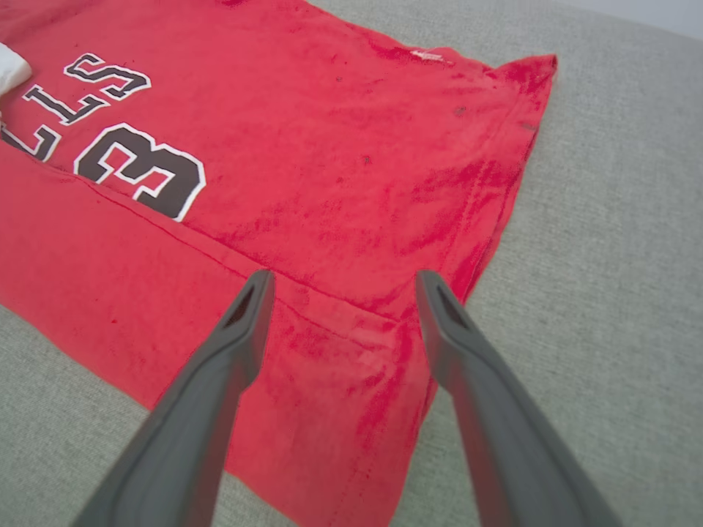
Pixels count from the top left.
Camera-to-surface at [529, 419] range in cm?
6.6 cm

From the camera, how far is the surface at [96, 326] in cm?
15.9 cm

Looking at this photo, what's the depth of the surface at [614, 126] in cm?
20.6 cm

How far would I have to move to get from the surface at [493, 238] to the surface at [614, 126] in a straight line in cm?
11.2 cm

In the actual world, the surface at [374, 259] is how far from the surface at [286, 176] in cm?
6.6 cm

What depth would a depth sensor at the camera report for the surface at [374, 259] in cm?
17.1 cm

depth of the surface at [286, 176]
Give it in cm.
19.0 cm

Straight-line distance, the surface at [597, 312] to the surface at [96, 326] in cm?
22.8 cm

